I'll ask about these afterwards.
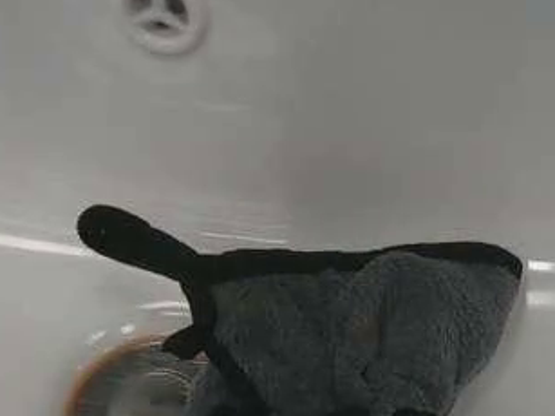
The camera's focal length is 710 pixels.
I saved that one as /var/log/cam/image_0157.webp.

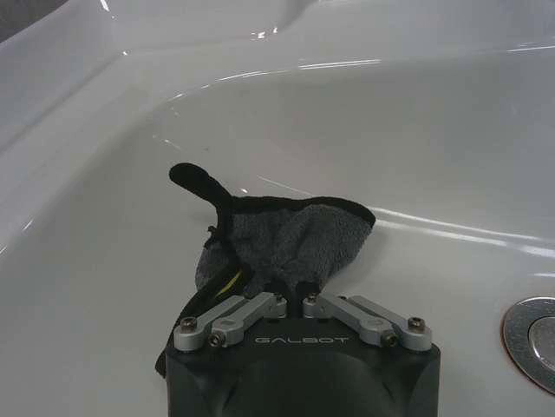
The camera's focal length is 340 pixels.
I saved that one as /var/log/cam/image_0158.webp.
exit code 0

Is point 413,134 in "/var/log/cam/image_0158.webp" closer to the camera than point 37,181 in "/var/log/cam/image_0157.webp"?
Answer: Yes
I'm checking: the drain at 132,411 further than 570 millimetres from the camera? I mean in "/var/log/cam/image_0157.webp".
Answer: No
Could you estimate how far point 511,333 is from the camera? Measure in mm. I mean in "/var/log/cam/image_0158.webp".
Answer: 218 millimetres
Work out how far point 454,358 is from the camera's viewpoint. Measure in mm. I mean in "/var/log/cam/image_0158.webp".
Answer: 219 millimetres
